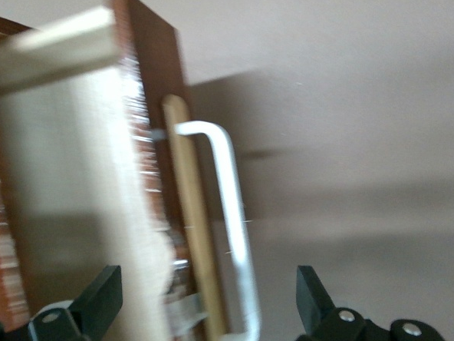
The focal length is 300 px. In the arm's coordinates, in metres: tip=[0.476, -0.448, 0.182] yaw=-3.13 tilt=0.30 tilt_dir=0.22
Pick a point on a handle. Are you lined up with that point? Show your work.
Handle: at (236, 233)
Spot straight below the gripper: (234, 235)
Gap right in the picture ≈ 0.001 m
Gap up in the picture ≈ 0.002 m
Picture right, in the arm's axes = (cos(yaw), sin(yaw)) = (cos(-3.13), sin(-3.13)) = (-1.000, -0.012)
Picture up, in the arm's axes = (-sin(yaw), cos(yaw)) = (0.012, -1.000)
Move = gap right · picture right + gap up · picture up = 0.001 · (-1.000, -0.012) + 0.002 · (0.012, -1.000) = (-0.001, -0.002) m
New position = tip + move = (0.476, -0.448) + (-0.001, -0.002) = (0.475, -0.450) m
Distance to move = √((-0.001)² + (-0.002)²) = 0.002 m
Lined up (within 0.02 m)? 0.002 < 0.02, so yes
